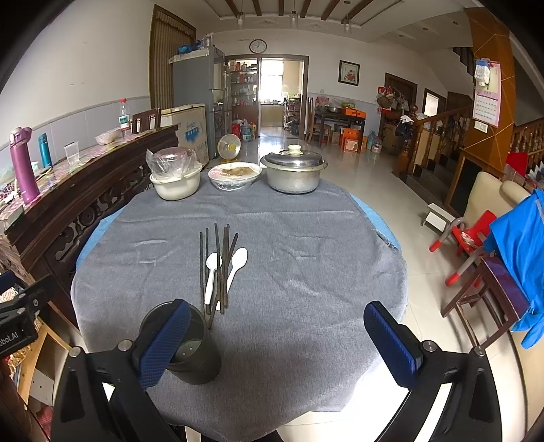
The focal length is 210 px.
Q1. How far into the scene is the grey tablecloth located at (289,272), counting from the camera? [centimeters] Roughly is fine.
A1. 39cm

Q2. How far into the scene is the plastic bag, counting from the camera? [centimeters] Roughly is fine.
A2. 55cm

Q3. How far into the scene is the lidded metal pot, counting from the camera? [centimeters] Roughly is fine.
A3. 59cm

